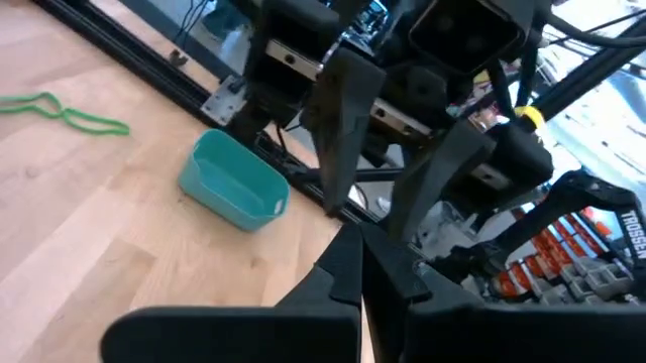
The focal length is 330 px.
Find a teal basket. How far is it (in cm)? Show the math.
Location: (232, 182)
Edges: (191, 153), (282, 213)
Size in pixels = √((282 - 191)² + (213 - 153)²) = 109 px
Physical size ≈ 16.5 cm
Distance from the camera = focal length × physical size / size in pixels = 330 × 16.5 / 109 = 50.0 cm
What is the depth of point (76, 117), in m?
0.404
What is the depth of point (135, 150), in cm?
43.6
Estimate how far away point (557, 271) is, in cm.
311.8
